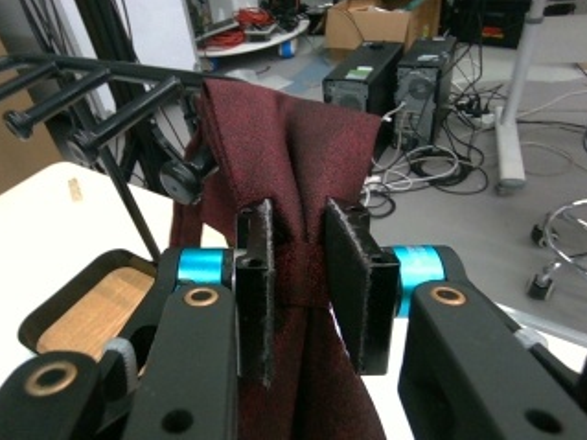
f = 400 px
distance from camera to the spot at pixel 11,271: 14 in
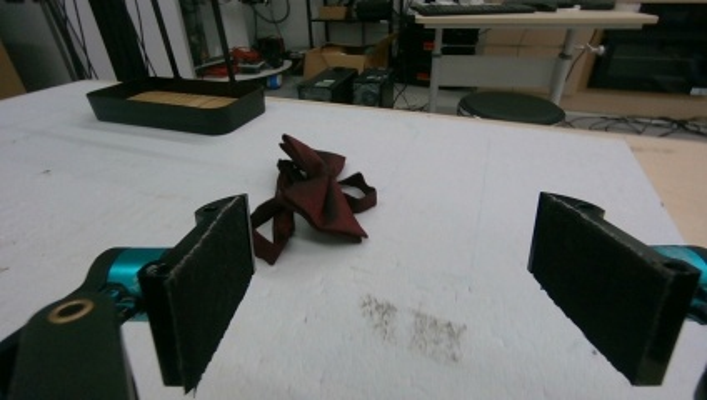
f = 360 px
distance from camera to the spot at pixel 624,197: 11 in
